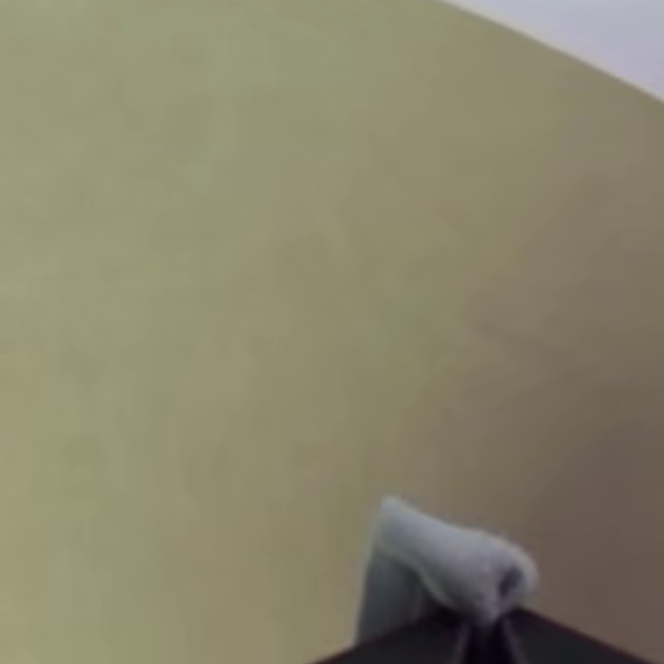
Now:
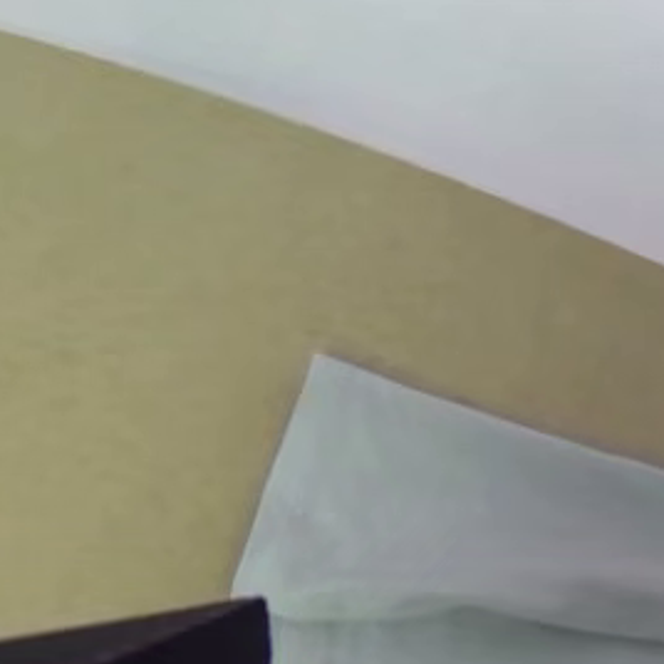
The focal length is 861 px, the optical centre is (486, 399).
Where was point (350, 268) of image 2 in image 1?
[539, 228]
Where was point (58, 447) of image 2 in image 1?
[65, 543]
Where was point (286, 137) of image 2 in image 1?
[437, 21]
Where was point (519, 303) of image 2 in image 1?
out of view
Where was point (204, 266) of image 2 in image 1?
[315, 216]
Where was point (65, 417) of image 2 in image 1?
[78, 487]
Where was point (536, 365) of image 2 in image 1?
out of view
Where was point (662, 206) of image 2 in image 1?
out of view
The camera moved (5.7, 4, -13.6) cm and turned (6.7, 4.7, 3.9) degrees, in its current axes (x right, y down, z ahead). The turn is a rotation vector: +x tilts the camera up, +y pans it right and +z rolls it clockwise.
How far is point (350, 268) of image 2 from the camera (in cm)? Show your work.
Same point in image 1: (539, 228)
Lens distortion: small
With the camera's turn undone = (539, 228) rotated by (-6.7, -4.7, -3.9) degrees = (460, 330)
Disparity in x = 460 - 350 = 110 px
Pixels from centre = 460 - 486 = -26 px
Depth = (focal length · move right - pixels from centre · move ahead) / disparity = (861 · 5.7 - (-26) · (-13.6)) / 110 = (4907.7 - 353.6) / 110 = 4554.1 / 110 = 41.4 cm
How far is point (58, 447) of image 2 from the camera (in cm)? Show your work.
Same point in image 1: (65, 543)
Lens distortion: too large to triangulate
Estimated depth ≈ 29.6 cm
